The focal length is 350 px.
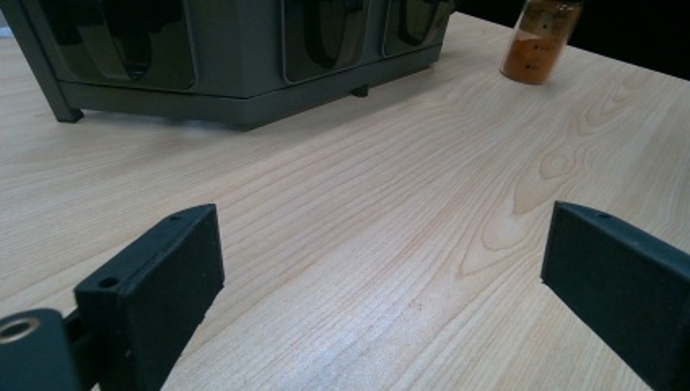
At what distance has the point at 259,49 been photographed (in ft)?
0.74

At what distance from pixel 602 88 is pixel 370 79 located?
285 mm

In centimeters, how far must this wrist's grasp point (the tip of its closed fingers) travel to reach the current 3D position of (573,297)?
5.7

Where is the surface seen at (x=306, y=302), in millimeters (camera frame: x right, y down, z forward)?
(-18, 48, 161)

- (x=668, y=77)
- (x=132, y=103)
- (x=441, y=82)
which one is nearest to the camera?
(x=132, y=103)

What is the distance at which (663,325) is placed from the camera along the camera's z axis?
0.211 feet

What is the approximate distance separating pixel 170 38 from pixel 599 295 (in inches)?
9.43

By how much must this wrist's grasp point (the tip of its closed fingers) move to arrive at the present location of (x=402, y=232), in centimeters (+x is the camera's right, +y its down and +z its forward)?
(2.3, 1.3, 8.9)

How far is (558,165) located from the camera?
274 mm

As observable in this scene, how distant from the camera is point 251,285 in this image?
16.5 centimetres

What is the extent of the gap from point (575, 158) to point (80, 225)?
0.34 metres

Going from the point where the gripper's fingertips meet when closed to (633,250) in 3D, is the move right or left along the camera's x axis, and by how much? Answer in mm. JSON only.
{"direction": "right", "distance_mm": 48}

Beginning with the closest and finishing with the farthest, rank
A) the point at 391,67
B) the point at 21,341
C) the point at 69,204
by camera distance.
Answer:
the point at 21,341, the point at 69,204, the point at 391,67

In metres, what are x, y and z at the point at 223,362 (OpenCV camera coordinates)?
(-0.047, 0.065, 0.137)

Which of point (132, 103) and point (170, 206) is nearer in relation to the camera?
point (170, 206)

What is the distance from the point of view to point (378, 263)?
0.18 m

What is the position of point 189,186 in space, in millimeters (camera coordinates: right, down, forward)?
(-95, -6, 214)

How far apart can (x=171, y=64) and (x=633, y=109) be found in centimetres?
43.9

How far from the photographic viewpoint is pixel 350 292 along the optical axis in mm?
168

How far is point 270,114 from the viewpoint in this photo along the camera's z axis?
26.5cm

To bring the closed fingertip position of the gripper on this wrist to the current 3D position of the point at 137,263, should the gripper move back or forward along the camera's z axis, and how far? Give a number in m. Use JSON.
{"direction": "back", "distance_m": 0.047}

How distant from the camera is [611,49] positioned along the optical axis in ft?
2.07

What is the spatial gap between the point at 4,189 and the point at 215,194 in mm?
114

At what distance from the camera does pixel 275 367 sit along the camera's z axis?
0.14 meters

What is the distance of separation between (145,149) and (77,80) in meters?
0.06

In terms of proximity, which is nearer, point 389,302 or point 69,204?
point 389,302

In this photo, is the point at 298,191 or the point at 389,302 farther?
the point at 298,191
